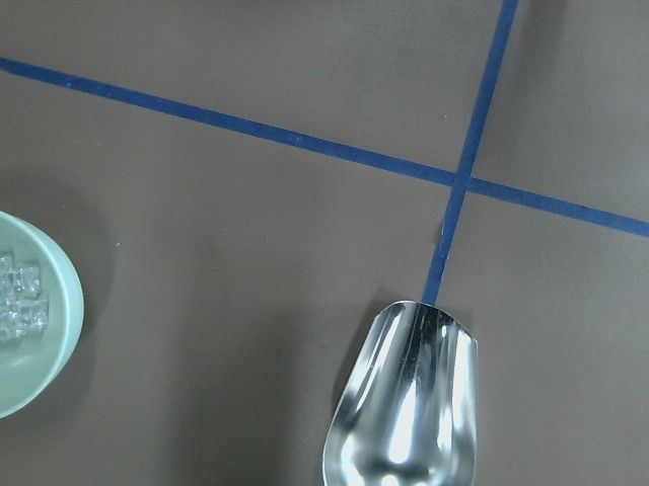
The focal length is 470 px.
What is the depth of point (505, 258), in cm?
32.8
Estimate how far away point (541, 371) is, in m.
0.33
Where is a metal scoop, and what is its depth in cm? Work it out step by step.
Location: (405, 405)
Endpoints: (342, 393), (476, 393)
Apparent size = 476 − 342 = 134 px
Actual size ≈ 9.1 cm
Distance from the camera = focal length × actual size ÷ apparent size = 470 × 9.1 ÷ 134 = 31.9 cm
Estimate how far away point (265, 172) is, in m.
0.33
